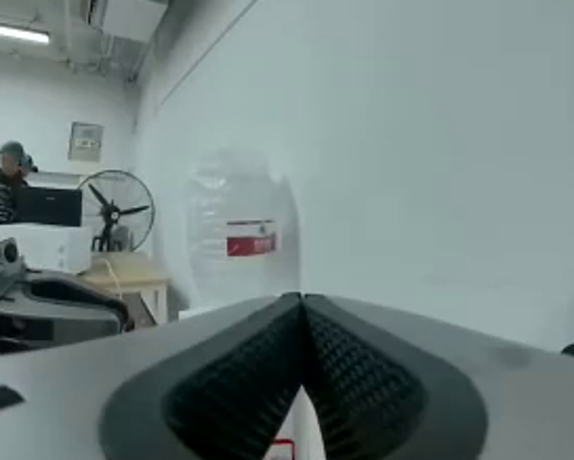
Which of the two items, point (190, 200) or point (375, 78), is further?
point (190, 200)

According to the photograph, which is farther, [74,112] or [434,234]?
[74,112]

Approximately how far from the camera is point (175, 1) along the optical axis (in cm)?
270.0

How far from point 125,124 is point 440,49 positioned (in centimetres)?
522.4

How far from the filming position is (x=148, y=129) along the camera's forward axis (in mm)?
3562

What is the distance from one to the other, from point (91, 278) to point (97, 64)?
13.101 ft

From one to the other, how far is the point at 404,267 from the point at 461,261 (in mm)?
140

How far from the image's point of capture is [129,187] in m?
2.95

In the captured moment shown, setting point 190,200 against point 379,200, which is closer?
point 379,200

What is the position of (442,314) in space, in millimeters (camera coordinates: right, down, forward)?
(314, 184, 627)

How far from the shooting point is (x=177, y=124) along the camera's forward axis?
2.37 meters

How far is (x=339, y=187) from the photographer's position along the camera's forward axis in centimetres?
86.1

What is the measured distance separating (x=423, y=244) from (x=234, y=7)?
155.4cm

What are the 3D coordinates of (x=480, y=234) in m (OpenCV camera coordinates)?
(0.360, 0.022, 0.547)

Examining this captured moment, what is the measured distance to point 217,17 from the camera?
1675 mm

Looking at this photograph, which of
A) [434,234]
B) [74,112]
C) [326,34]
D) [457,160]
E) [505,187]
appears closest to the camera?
[505,187]

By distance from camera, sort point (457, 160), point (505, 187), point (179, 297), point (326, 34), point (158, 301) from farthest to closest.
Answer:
point (179, 297) → point (158, 301) → point (326, 34) → point (457, 160) → point (505, 187)

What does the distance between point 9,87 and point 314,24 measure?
511.9cm

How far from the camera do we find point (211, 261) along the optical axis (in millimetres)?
979

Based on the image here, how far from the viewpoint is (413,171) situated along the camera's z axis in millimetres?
659

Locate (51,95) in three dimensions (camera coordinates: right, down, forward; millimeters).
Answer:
(-3628, -1827, 3903)

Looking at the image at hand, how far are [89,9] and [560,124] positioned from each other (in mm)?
3566

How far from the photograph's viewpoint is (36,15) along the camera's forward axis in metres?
2.85
